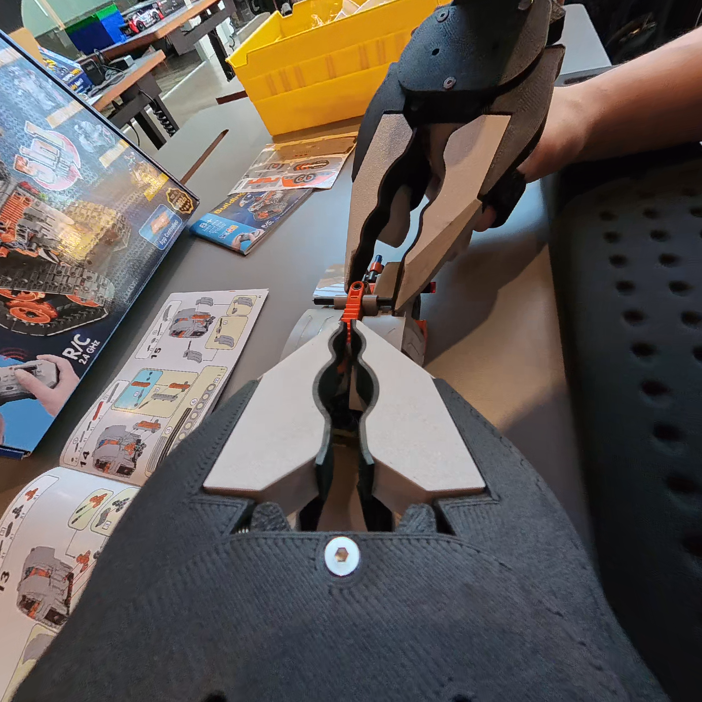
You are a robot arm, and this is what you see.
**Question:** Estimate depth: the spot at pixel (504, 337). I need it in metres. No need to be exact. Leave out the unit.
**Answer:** 0.20

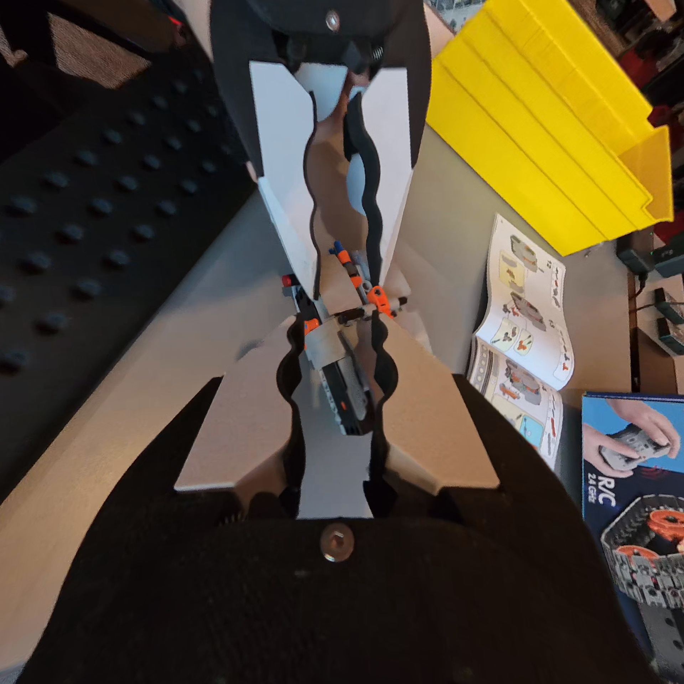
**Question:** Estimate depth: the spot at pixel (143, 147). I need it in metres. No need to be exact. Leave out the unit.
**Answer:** 0.18

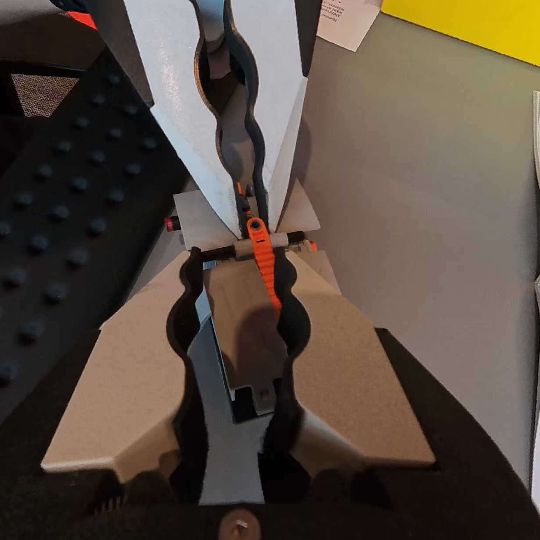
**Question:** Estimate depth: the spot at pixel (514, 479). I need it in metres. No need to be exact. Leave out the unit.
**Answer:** 0.06

